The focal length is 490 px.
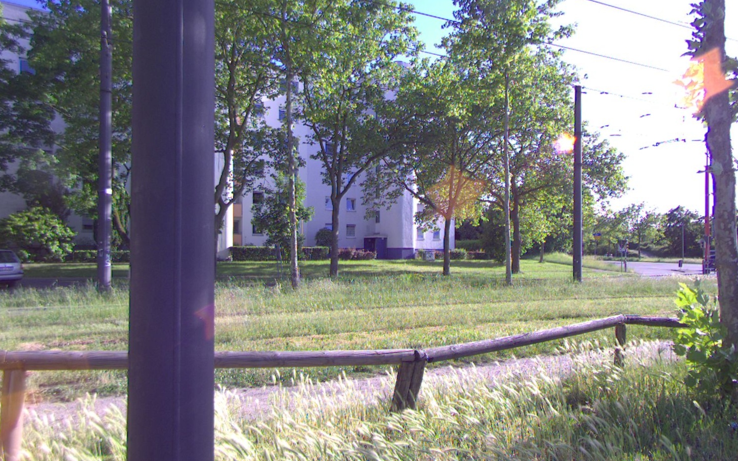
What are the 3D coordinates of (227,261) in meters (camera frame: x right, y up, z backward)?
(-9.56, -2.05, -32.83)

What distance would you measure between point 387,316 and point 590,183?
31.4m

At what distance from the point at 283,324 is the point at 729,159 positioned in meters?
6.43

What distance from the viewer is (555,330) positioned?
7.80m

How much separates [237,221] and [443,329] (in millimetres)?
40916

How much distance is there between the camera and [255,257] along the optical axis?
37296 mm

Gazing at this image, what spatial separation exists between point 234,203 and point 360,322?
128ft

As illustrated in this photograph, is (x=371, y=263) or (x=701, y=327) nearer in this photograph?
(x=701, y=327)

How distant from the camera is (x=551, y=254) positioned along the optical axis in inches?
2383

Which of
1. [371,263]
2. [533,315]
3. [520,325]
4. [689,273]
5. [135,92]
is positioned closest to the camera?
[135,92]

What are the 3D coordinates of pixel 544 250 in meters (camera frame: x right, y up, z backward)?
(23.25, -2.62, -64.66)

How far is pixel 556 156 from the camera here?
108ft

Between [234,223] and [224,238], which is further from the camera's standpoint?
[234,223]

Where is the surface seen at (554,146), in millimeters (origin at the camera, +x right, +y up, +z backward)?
(11241, 4846, -29740)

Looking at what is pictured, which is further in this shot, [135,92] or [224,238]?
[224,238]

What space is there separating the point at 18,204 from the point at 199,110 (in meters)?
42.4

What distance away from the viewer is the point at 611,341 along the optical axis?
294 inches

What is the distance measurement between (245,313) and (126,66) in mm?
8526

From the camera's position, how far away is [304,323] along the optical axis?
27.6ft

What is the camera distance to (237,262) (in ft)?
108

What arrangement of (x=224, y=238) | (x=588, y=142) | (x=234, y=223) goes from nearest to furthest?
(x=588, y=142) < (x=224, y=238) < (x=234, y=223)

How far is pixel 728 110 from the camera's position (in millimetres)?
4424

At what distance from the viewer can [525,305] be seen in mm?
11345
